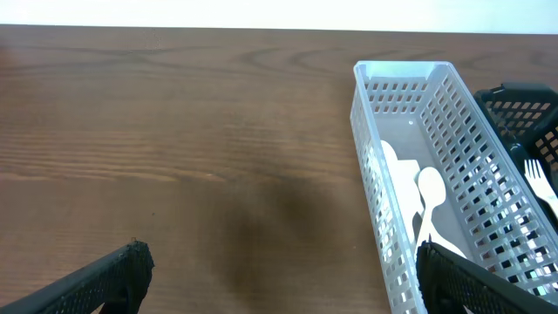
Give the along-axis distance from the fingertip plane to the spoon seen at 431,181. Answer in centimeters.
Roughly 23.5 cm.

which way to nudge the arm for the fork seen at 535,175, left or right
Right.

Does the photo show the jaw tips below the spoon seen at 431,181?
Yes.

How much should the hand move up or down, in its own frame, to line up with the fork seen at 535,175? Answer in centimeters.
10.3 cm down.

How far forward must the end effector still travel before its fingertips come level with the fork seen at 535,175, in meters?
Roughly 0.237 m.

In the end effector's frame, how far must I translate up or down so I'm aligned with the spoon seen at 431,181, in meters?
0.111 m down.

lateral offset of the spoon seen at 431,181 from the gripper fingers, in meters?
0.190 m to the right.

